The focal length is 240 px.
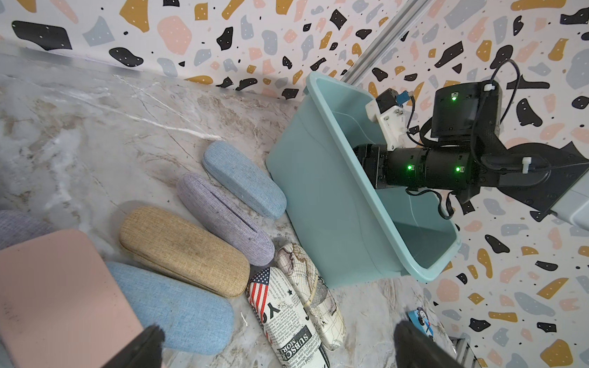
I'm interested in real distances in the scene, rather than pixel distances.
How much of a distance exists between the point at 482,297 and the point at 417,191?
42.4 cm

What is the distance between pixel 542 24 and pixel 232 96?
0.60 meters

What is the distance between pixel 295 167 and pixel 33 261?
320mm

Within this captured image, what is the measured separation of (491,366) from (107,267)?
0.84m

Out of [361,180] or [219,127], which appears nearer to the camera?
[361,180]

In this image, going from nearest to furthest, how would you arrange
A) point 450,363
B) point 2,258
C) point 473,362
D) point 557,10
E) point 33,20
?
point 450,363 < point 2,258 < point 33,20 < point 557,10 < point 473,362

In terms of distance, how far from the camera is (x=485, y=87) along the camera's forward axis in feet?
0.99

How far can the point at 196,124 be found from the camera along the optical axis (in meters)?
0.41

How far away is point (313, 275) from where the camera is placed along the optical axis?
0.36 m

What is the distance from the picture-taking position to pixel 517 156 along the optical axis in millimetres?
280

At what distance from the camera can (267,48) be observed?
20.31 inches

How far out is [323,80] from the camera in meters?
0.38

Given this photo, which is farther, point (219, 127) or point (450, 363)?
point (219, 127)

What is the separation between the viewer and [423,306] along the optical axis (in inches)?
22.09

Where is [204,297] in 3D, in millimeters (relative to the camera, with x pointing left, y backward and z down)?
(100, -247, 119)

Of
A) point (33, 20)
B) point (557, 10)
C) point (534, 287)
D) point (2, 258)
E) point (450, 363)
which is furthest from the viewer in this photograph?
point (534, 287)

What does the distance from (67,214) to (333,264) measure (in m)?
0.34

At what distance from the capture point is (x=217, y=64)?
48.6 centimetres

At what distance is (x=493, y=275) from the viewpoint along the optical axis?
57.0 centimetres

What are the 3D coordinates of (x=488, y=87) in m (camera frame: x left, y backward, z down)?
(-0.222, -0.300, -0.103)

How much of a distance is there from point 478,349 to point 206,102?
84.2 cm

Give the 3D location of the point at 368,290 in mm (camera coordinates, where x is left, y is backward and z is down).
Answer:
(-147, -470, 201)

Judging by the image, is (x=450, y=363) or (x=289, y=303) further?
(x=289, y=303)
